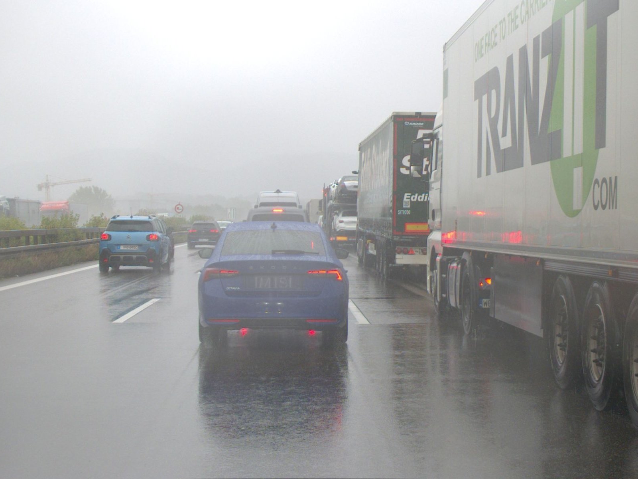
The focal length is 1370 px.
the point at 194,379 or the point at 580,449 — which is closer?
the point at 580,449

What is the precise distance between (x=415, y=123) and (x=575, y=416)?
2483 centimetres

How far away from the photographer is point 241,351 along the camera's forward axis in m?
15.0

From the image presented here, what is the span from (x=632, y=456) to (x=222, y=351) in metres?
9.08

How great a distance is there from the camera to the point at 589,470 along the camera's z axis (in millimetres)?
6217

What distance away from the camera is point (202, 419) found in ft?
48.8

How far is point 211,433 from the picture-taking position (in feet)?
48.6

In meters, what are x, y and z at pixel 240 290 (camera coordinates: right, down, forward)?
(-0.86, 0.56, 14.95)

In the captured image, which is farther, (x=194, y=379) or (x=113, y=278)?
(x=113, y=278)

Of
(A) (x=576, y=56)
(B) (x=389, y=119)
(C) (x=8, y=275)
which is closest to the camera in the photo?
(A) (x=576, y=56)

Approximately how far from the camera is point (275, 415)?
14903 mm

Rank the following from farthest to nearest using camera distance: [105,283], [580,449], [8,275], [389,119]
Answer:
[105,283], [8,275], [389,119], [580,449]

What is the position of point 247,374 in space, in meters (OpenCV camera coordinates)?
(-0.78, 1.46, 14.95)

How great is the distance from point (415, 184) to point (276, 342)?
54.3 ft

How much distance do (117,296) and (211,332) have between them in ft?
73.6

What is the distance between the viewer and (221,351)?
1539 cm

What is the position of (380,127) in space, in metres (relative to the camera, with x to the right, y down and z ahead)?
(1.40, -2.52, 31.15)

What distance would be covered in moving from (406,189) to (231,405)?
16496 mm

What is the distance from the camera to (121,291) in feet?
122

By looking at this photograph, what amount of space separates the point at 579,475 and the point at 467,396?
24827mm

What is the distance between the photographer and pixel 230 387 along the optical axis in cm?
1494

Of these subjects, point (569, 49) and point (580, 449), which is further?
point (569, 49)

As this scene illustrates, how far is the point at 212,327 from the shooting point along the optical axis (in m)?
14.9
